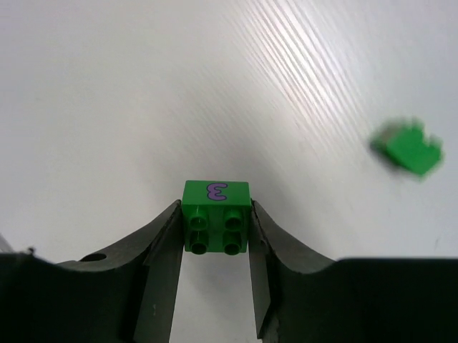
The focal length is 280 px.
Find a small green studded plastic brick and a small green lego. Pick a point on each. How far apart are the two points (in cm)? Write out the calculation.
Small green studded plastic brick: at (215, 206), depth ≈ 12.4 cm
Small green lego: at (401, 141), depth ≈ 18.8 cm
Offset in the image plane ≈ 12.9 cm
Depth offset = 18.8 - 12.4 = 6.4 cm
Distance = sqrt(offset in the image plane^2 + depth offset^2) = sqrt(12.9^2 + 6.4^2) = 14.4 cm
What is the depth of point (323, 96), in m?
0.211
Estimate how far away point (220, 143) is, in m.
0.230
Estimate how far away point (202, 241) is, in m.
0.129
